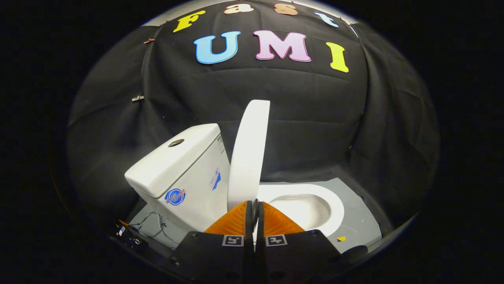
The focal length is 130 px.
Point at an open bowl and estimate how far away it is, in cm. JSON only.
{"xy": [305, 208], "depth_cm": 47.2}
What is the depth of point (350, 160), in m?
0.937
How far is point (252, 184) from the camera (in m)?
0.137
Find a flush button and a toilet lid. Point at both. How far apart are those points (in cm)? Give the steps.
Flush button: at (176, 142), depth ≈ 29.4 cm
Toilet lid: at (249, 154), depth ≈ 14.2 cm
Difference across the image ≈ 20.3 cm
Depth difference = 29.4 - 14.2 = 15.2 cm
Total distance = √(difference across the image² + depth difference²) = √(20.3² + 15.2²) = 25.4 cm
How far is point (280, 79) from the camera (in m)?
0.659
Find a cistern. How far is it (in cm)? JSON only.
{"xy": [181, 173], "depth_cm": 21.5}
